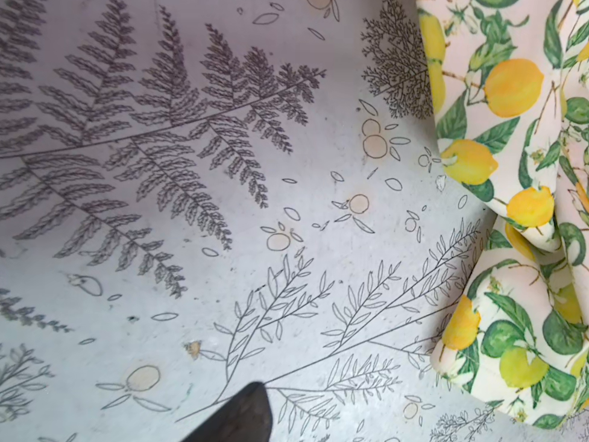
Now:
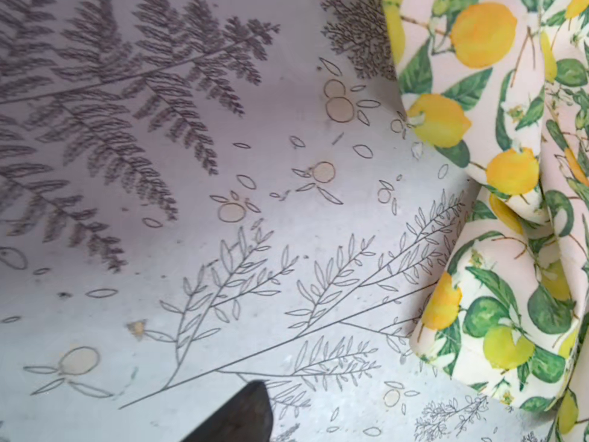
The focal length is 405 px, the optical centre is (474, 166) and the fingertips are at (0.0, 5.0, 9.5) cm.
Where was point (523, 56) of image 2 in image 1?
[547, 107]
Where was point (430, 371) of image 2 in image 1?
[445, 386]
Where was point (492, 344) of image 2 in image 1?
[508, 364]
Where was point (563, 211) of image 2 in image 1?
[576, 242]
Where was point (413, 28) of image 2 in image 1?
[452, 81]
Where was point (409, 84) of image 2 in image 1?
[445, 130]
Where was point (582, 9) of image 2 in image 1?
out of view
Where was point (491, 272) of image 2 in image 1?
[508, 297]
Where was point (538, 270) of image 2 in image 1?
[550, 295]
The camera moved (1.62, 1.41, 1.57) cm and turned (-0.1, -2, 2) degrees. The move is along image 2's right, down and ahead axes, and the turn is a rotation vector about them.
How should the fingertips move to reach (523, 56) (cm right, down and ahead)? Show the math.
Same point in image 1: (547, 107)
Lens distortion: small
With the camera's turn undone = (547, 107) rotated by (0.1, 2, -2) degrees = (560, 103)
Shift in y = 103 − 56 = 47 px
Pixels from centre = 103 − 166 = -63 px
Depth = (focal length × move down − pixels from centre × move ahead) / shift = (405 × 1.41 − (-63) × 1.57) / 47 = (571.05 − (-98.91)) / 47 = 669.96 / 47 = 14.3 cm
Right of the camera ≈ 1.7 cm
Down from the camera ≈ -3.6 cm
Offset = (right, down, depth) − fingertips = (1.7, -3.6, 14.3) − (0.0, 5.0, 9.5) = (1.7, -8.6, 4.8) cm
Is that point where the fingertips would close? no
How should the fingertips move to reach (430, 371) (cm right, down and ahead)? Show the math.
Same point in image 1: (445, 386)
Lens distortion: small
With the camera's turn undone = (445, 386) rotated by (0.1, 2, -2) degrees = (467, 385)
Shift in x = 467 − 430 = 37 px
Pixels from centre = 467 − 474 = -7 px
Depth = (focal length × move right − pixels from centre × move ahead) / shift = (405 × 1.62 − (-7) × 1.57) / 37 = (656.1 − (-10.99)) / 37 = 667.09 / 37 = 18.0 cm
Right of the camera ≈ -2.0 cm
Down from the camera ≈ 8.5 cm
Offset = (right, down, depth) − fingertips = (-2.0, 8.5, 18.0) − (0.0, 5.0, 9.5) = (-2.0, 3.5, 8.5) cm
Is that point where the fingertips would close? no
